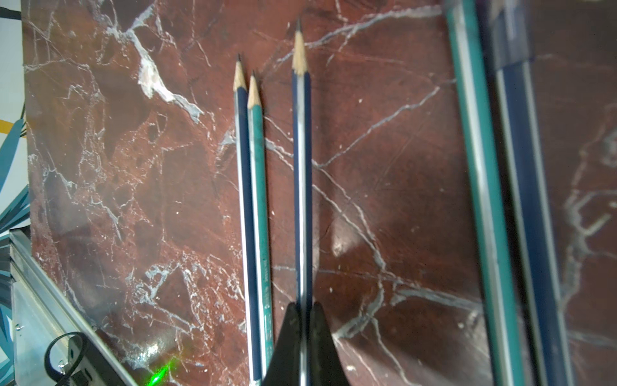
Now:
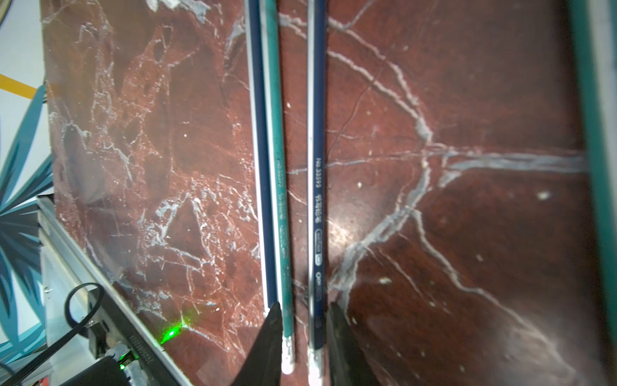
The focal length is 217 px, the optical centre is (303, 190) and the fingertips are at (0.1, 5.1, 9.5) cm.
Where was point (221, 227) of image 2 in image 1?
[210, 299]
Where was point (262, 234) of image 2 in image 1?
[249, 313]
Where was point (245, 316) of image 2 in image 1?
[232, 380]
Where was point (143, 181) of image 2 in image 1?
[133, 243]
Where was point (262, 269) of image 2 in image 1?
[248, 343]
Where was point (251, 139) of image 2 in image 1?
[240, 232]
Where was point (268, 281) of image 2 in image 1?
[254, 355]
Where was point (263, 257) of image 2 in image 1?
[249, 333]
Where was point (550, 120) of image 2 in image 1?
[463, 274]
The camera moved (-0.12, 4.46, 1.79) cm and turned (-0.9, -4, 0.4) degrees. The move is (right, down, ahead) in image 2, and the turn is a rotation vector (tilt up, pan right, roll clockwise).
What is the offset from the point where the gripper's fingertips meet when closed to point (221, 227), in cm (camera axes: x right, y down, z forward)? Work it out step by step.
Same point in image 1: (210, 299)
Lens distortion: small, but non-square pixels can throw off triangulation
Depth by eye ~ 13.0 cm
Right of the camera = (x - centre x) * depth / focal length = (221 - 303) * 13.0 / 217 = -4.9 cm
Down from the camera = (y - centre y) * depth / focal length = (227 - 190) * 13.0 / 217 = 2.2 cm
Offset = (right, down, depth) - fingertips = (-4.9, 2.2, 13.0) - (0.1, 5.1, 9.5) = (-5.0, -2.9, 3.5) cm
Between the fingers? no
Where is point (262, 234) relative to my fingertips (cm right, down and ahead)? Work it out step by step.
Same point in image 1: (249, 313)
Lens distortion: small
Corrected for the turn = (249, 313) rotated by (0.9, 4, -0.4) degrees = (266, 307)
Shift in y = 307 - 234 = 73 px
Pixels from centre = 307 - 190 = 117 px
Depth = (focal length * move down - pixels from centre * move ahead) / shift = (217 * 4.46 - 117 * 1.79) / 73 = (967.82 - 209.43) / 73 = 758.39 / 73 = 10.4 cm
Right of the camera = (x - centre x) * depth / focal length = (262 - 303) * 10.4 / 217 = -2.0 cm
Down from the camera = (y - centre y) * depth / focal length = (234 - 190) * 10.4 / 217 = 2.1 cm
Offset = (right, down, depth) - fingertips = (-2.0, 2.1, 10.4) - (0.1, 5.1, 9.5) = (-2.1, -3.0, 0.9) cm
Between the fingers? no
